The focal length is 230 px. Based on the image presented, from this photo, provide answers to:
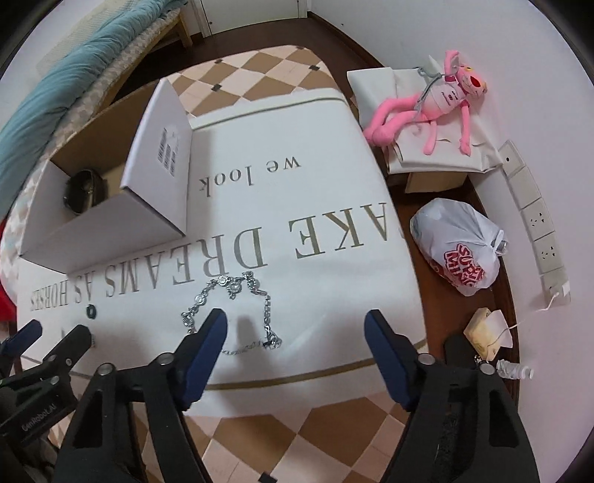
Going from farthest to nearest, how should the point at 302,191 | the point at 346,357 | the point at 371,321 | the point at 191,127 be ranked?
the point at 191,127, the point at 302,191, the point at 346,357, the point at 371,321

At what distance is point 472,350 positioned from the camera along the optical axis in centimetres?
47.2

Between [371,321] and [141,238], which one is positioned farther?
[141,238]

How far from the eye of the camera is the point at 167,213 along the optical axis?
130 mm

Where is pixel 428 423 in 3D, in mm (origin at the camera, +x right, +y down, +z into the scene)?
(37, 47, 42)

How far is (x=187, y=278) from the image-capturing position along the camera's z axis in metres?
0.148

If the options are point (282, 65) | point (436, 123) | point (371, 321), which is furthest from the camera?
point (436, 123)

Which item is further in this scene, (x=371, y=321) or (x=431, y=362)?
(x=371, y=321)

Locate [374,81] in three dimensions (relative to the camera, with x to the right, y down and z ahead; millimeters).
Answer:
(245, -528, 534)

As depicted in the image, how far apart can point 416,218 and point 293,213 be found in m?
0.533

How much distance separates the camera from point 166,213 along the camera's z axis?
0.421 feet

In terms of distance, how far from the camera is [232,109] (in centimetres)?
19.6

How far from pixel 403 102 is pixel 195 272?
0.677 metres

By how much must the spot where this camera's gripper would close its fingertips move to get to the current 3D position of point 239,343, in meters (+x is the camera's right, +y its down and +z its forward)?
(-0.036, 0.021, 0.004)

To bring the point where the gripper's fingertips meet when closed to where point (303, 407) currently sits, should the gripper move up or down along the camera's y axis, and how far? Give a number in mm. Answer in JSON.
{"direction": "down", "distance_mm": 60}

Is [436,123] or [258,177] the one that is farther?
[436,123]

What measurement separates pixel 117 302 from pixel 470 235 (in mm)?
644

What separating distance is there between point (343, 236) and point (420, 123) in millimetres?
593

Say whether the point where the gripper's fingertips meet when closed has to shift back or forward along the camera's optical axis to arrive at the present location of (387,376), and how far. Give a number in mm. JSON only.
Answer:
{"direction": "back", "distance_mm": 52}

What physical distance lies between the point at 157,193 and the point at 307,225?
10.0cm

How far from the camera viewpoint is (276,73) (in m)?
0.214

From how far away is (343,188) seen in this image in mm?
161

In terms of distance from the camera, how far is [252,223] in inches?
6.16

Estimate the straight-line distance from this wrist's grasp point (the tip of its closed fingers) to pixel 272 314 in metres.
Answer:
0.018

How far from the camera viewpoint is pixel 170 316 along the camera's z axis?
0.461ft

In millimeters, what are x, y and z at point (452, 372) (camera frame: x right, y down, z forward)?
(57, 44, 61)

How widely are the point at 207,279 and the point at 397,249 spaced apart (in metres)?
0.131
